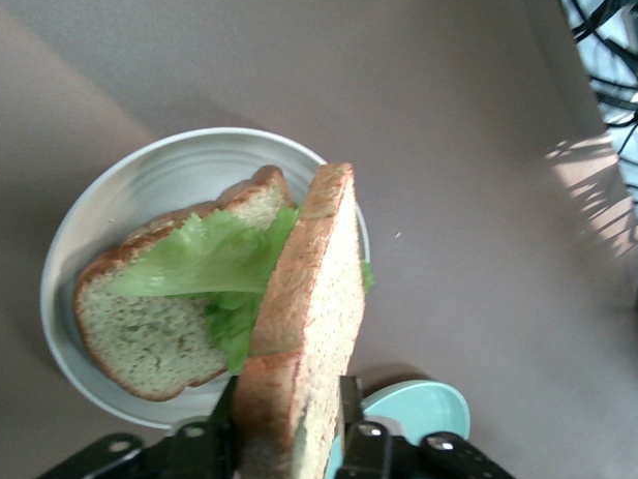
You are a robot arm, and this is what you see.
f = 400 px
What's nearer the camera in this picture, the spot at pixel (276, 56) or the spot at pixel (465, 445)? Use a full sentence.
Out of the spot at pixel (276, 56) and the spot at pixel (465, 445), closest to the camera is the spot at pixel (465, 445).
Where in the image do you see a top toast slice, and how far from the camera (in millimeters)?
(306, 325), 135 mm
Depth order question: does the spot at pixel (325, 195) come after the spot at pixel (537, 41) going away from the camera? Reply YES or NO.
NO
